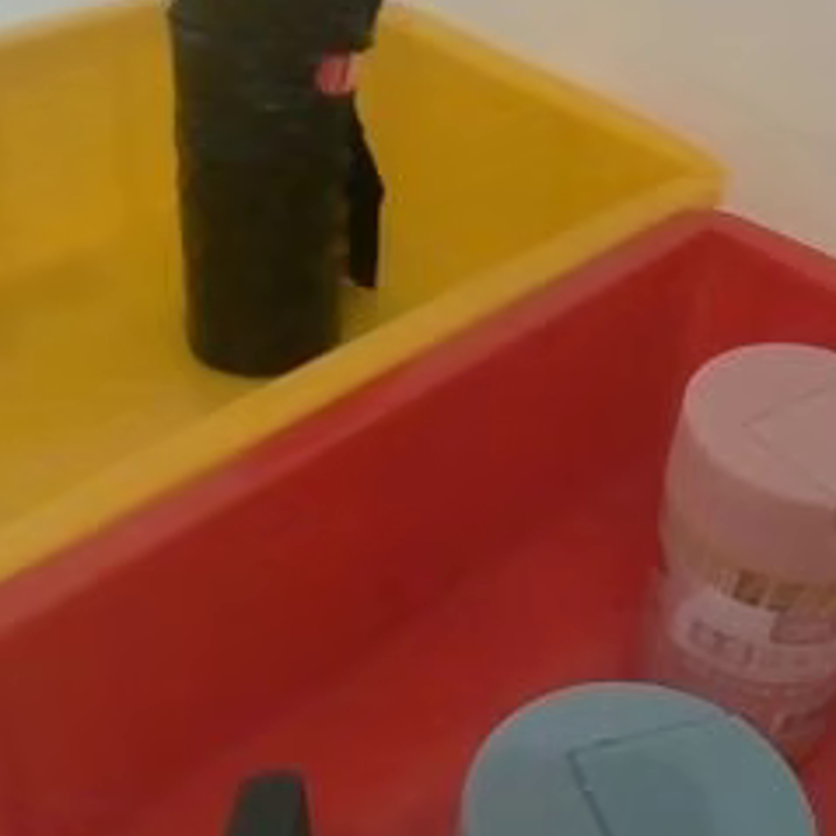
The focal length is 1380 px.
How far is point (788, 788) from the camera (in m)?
0.193
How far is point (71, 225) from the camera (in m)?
0.408
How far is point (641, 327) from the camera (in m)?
0.333
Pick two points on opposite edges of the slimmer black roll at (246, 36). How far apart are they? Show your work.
True size: about 4.6 cm
Edge pixels: (173, 36), (369, 36)
Apparent size = 369 - 173 = 196 px
